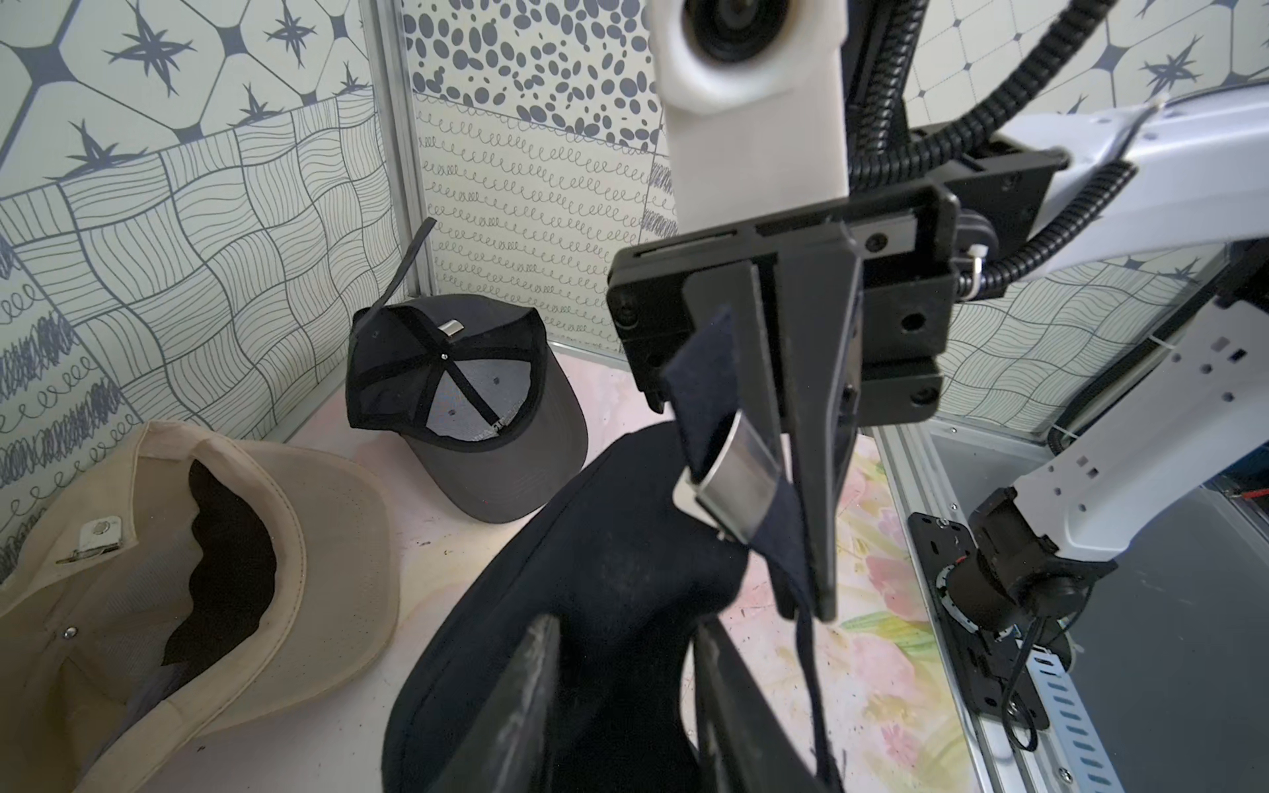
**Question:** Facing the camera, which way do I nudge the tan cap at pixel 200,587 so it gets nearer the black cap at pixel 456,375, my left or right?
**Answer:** left

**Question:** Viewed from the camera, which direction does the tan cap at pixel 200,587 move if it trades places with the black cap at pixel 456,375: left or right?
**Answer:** right

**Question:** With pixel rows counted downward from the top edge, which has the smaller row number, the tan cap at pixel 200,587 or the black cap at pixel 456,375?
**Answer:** the black cap

